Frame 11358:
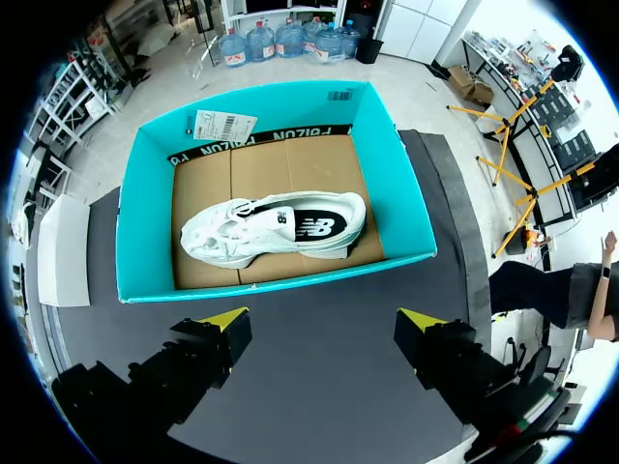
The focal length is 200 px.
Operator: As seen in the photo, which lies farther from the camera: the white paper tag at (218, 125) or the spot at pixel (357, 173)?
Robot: The spot at pixel (357, 173)
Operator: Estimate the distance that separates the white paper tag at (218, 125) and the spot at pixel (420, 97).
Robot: Approximately 209.6 cm
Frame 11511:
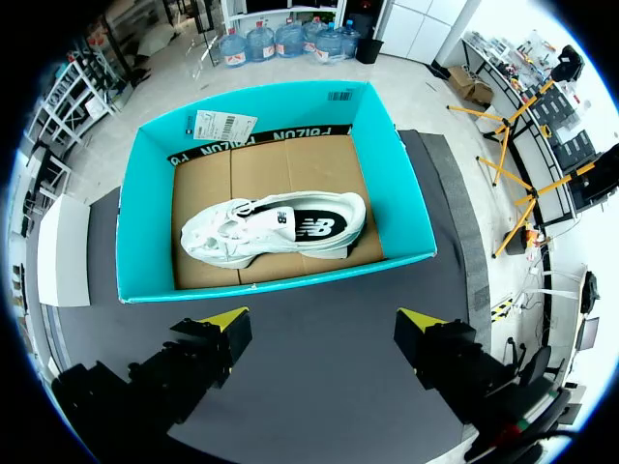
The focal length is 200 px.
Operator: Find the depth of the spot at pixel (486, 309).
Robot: Approximately 36.2 cm
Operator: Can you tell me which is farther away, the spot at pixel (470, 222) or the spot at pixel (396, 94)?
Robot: The spot at pixel (396, 94)
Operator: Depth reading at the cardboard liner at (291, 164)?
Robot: Approximately 36.7 cm
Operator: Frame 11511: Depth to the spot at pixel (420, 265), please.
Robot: Approximately 36.1 cm
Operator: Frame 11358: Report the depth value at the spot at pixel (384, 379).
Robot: Approximately 31.0 cm
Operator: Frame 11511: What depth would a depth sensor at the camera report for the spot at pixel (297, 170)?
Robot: Approximately 36.6 cm
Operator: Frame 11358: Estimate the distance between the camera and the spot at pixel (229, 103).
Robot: Approximately 24.2 cm
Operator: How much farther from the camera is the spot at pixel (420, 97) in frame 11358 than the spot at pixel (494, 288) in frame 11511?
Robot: 32.9 cm
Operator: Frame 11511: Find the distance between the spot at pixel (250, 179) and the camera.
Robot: Approximately 35.5 cm
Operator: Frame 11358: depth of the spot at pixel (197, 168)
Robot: Approximately 34.4 cm
